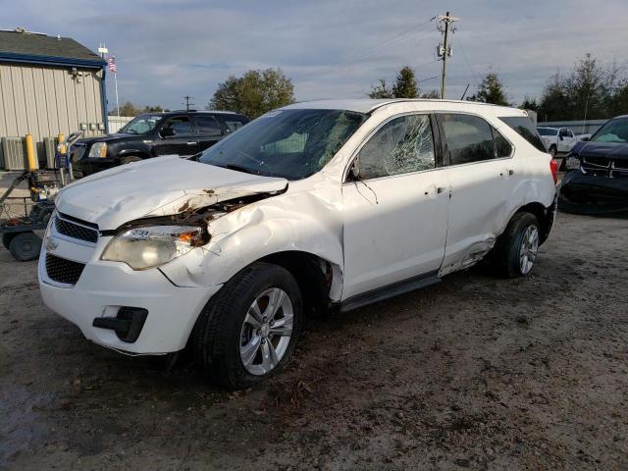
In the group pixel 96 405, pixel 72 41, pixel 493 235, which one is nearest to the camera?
pixel 96 405

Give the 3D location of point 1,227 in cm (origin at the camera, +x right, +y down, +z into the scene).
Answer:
(-356, -10, 595)

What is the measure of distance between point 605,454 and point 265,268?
202 cm

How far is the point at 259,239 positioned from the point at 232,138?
5.82 feet

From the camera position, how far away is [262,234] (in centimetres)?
302

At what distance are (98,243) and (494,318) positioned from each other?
3.19 meters

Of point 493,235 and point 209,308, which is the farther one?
point 493,235

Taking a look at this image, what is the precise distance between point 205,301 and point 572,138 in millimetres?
30293

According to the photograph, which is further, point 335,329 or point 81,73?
point 81,73

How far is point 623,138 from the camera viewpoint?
378 inches

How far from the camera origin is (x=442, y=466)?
252cm

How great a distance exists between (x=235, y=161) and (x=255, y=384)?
1694mm

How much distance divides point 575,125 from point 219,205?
44495 millimetres

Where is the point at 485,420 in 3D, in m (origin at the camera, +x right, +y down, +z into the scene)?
(0.95, 1.03, 2.90)

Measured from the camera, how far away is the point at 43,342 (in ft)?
12.4

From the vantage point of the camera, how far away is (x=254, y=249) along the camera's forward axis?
117 inches

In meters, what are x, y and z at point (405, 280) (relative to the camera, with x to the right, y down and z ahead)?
(0.72, 0.35, 4.07)

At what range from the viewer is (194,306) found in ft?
9.24

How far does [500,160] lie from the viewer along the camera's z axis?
192 inches

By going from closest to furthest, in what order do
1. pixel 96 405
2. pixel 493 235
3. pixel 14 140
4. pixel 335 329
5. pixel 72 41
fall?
pixel 96 405
pixel 335 329
pixel 493 235
pixel 14 140
pixel 72 41

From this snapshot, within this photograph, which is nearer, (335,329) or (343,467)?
(343,467)

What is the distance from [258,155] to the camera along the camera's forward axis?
13.0 feet

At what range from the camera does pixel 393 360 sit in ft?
11.9
